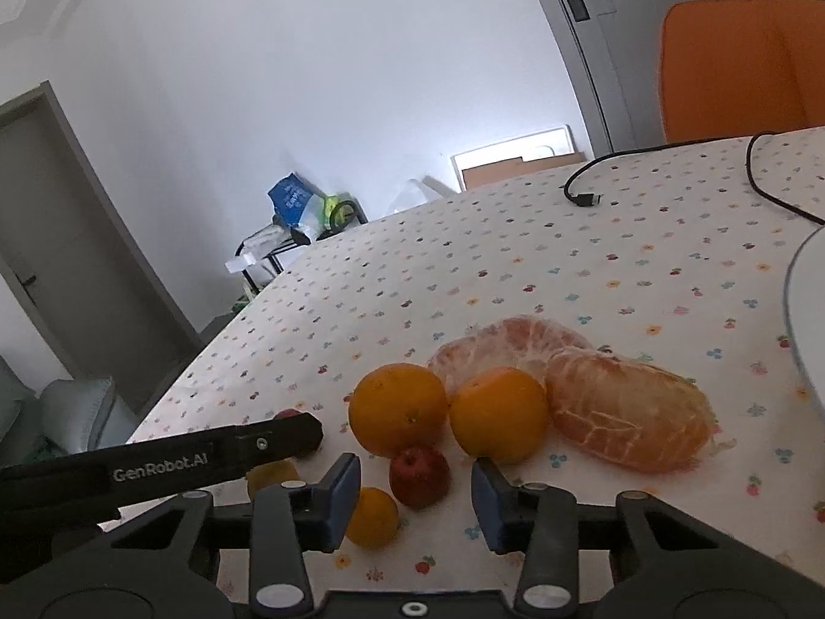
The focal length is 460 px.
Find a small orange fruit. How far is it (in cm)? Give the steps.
Location: (498, 412)
Edge pixels: (450, 403), (547, 425)
Size in pixels = √((547 - 450)² + (425 - 403)²) = 99 px
Actual size ≈ 3.8 cm
Depth = focal length · actual size / size in pixels = 460 · 3.8 / 99 = 17.7 cm
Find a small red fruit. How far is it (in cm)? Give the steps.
Location: (420, 477)
Edge pixels: (392, 490), (447, 462)
Size in pixels = √((447 - 392)² + (490 - 462)²) = 62 px
Actual size ≈ 2.4 cm
Depth = focal length · actual size / size in pixels = 460 · 2.4 / 62 = 17.8 cm
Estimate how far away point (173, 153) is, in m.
1.928
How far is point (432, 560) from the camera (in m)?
0.153
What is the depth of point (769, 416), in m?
0.130
